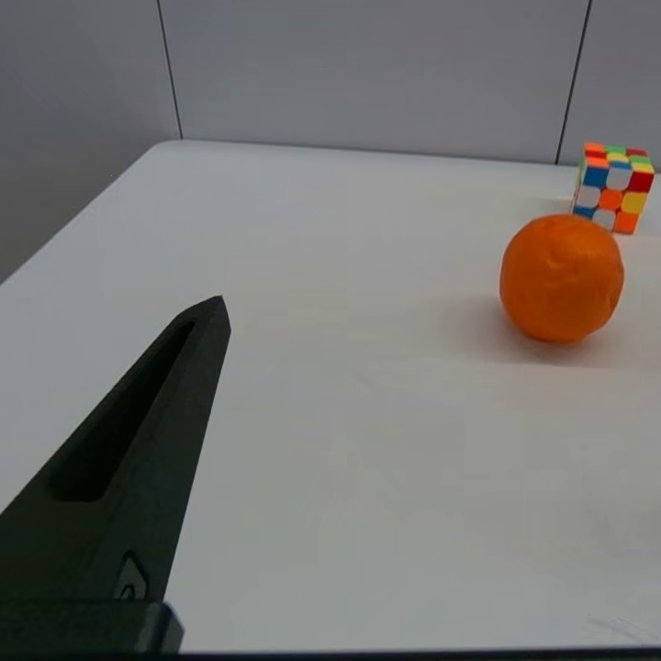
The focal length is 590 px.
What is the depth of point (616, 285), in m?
0.349
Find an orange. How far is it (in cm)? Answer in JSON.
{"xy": [563, 274], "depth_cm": 33.8}
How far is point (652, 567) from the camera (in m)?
0.256
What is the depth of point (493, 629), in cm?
23.1
